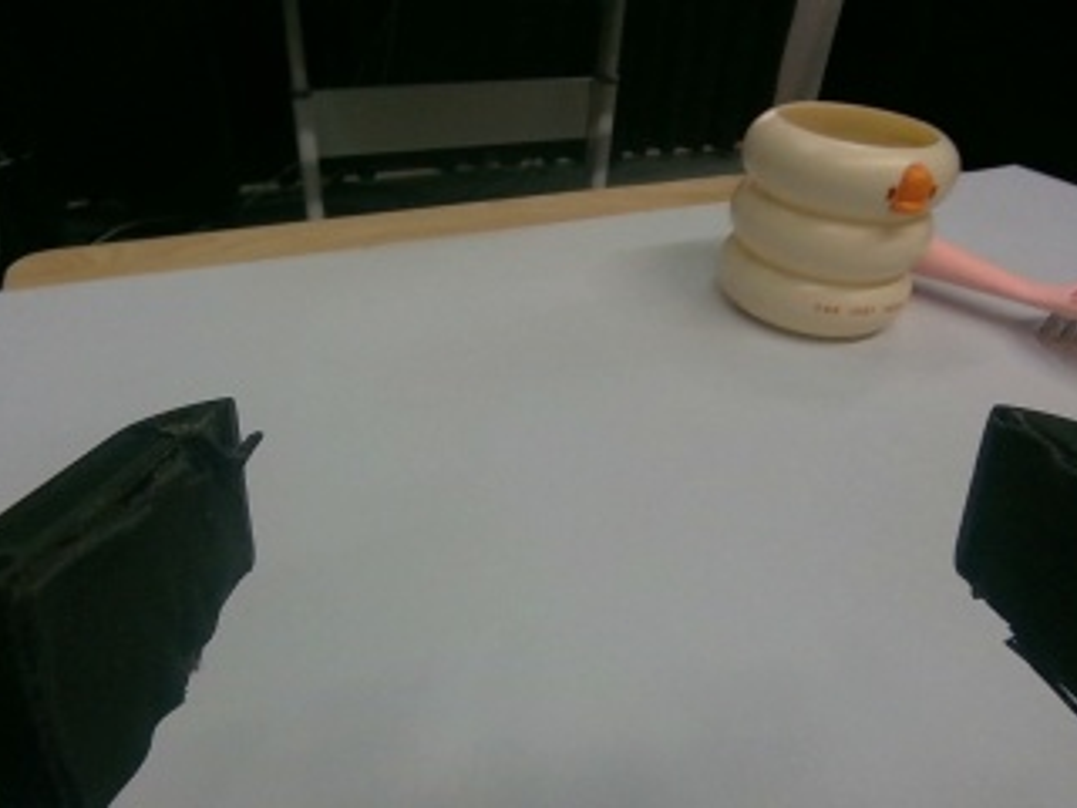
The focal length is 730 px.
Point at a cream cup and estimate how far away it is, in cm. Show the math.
Pixel: (849, 159)
Edge pixels: (744, 144), (953, 179)
Size in pixels = √((953 - 744)² + (179 - 144)²) = 212 px
Physical size ≈ 9.7 cm
Distance = focal length · physical size / size in pixels = 730 · 9.7 / 212 = 33.4 cm
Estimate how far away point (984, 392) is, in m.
0.354
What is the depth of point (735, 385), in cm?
34.4
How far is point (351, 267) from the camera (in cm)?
41.7
